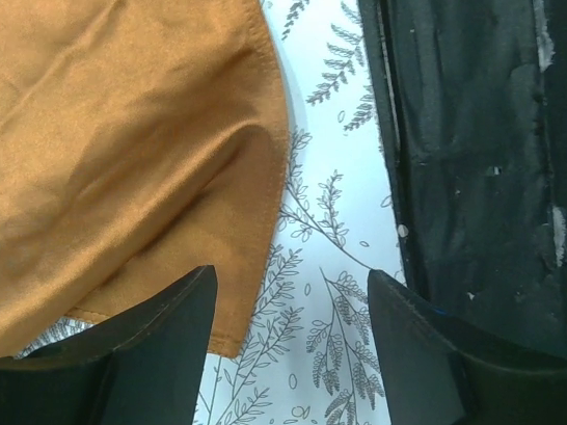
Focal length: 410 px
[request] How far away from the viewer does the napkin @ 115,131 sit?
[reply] 18.2 centimetres.
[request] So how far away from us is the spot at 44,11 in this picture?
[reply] 17.6 centimetres.
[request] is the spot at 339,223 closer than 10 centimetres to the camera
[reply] No.
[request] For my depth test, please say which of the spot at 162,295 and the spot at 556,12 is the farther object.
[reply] The spot at 556,12.
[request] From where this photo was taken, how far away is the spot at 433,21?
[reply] 17.4 centimetres.
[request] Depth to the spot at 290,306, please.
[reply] 19.0 centimetres.
